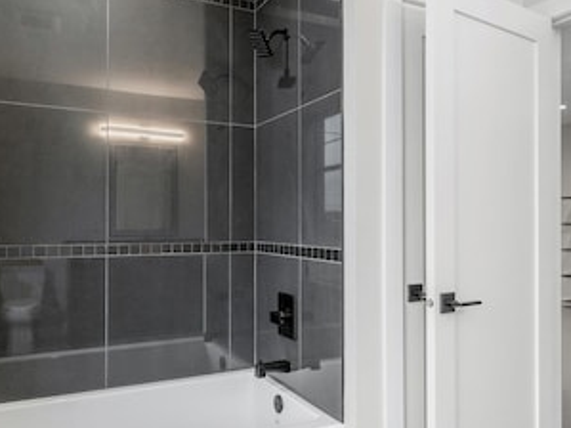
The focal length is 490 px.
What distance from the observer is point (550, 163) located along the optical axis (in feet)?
6.91

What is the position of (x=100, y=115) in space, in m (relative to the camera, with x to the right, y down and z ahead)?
(-0.85, -0.45, 2.20)

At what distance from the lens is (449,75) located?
1.70 m

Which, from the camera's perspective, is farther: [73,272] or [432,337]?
[73,272]

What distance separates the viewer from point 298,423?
192 centimetres

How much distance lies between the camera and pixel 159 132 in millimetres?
2332

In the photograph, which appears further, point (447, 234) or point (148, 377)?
point (148, 377)

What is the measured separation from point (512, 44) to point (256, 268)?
1.52 m

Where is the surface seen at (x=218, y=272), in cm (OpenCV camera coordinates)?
(-35, 30, 248)

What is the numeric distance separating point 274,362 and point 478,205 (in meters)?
1.15

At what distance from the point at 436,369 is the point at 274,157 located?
122 centimetres

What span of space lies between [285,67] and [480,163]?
98 cm

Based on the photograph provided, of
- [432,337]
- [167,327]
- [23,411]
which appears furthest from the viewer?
[167,327]

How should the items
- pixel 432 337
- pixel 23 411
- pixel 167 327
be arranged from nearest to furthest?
1. pixel 432 337
2. pixel 23 411
3. pixel 167 327

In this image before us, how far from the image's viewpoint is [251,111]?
2.56m

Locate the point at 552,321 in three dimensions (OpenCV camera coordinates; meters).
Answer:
(1.12, 0.45, 2.11)

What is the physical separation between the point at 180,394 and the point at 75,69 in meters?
1.56

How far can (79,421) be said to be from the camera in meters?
2.09

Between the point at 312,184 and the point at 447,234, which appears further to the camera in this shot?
the point at 312,184

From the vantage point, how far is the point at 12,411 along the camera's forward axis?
6.47 feet

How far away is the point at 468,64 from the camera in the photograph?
178 cm

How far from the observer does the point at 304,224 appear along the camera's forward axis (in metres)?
2.12

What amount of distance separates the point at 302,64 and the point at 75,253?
4.28 ft
